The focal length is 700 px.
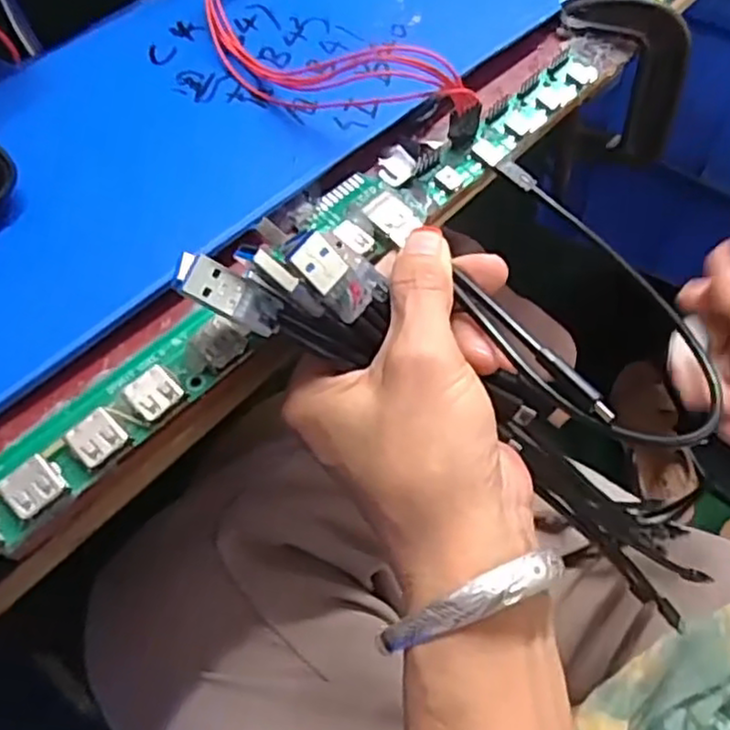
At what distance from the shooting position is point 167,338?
234 mm

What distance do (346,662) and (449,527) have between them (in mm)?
174

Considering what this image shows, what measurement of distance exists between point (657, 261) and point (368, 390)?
634 mm

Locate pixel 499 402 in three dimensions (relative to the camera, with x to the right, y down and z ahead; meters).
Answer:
(0.047, 0.012, 0.238)

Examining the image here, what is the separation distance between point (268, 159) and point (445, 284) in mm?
87

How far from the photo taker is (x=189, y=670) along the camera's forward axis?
31.3cm

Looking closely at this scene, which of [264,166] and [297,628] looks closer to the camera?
[264,166]

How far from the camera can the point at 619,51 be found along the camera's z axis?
284mm

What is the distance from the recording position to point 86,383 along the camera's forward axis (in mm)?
232

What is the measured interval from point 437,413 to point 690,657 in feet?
0.973

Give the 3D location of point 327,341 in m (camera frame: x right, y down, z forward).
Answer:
(-0.010, -0.008, 0.217)

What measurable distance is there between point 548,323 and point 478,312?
377 mm

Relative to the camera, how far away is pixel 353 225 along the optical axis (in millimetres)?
242

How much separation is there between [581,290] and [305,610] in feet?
2.202

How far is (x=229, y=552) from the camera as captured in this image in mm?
330

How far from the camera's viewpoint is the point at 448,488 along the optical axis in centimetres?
19.3

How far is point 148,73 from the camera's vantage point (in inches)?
10.97

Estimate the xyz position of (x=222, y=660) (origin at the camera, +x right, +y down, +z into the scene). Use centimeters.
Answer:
(-5.6, 12.0, 31.4)

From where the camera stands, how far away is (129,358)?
0.760 ft
